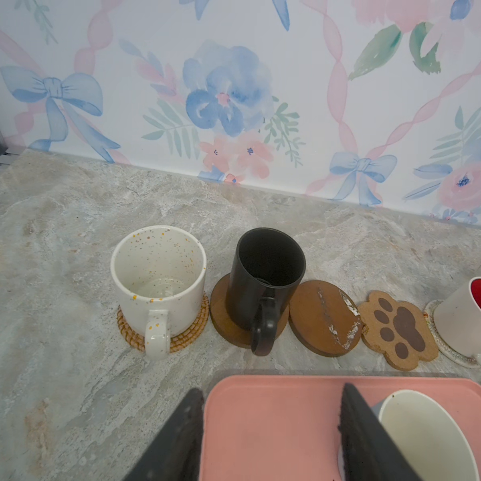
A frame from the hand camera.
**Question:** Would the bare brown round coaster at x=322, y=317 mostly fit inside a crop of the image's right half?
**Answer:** yes

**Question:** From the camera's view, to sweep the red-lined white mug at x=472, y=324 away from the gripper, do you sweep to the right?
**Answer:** yes

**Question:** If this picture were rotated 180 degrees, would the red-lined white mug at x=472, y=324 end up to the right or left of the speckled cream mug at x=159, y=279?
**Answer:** left

